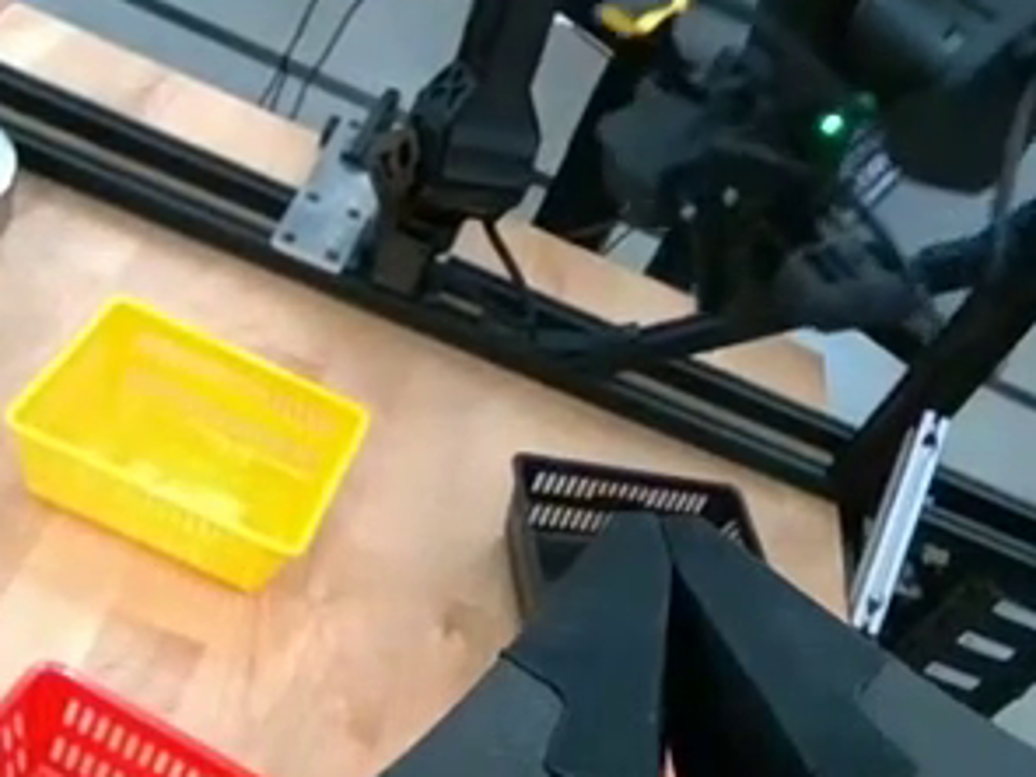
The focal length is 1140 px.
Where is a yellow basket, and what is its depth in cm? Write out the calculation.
Pixel: (183, 442)
Opposite edges: (133, 537), (223, 343)
Span in the image = √((223 - 133)² + (537 - 343)²) = 214 px
True span ≈ 11.4 cm
Distance = focal length × true span / span in the image = 1140 × 11.4 / 214 = 60.7 cm
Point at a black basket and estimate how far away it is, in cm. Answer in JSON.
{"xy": [572, 495], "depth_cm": 67.4}
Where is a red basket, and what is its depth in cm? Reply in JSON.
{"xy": [68, 740], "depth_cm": 46.2}
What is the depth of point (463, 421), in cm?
72.7
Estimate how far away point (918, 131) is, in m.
0.40
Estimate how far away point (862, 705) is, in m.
0.07
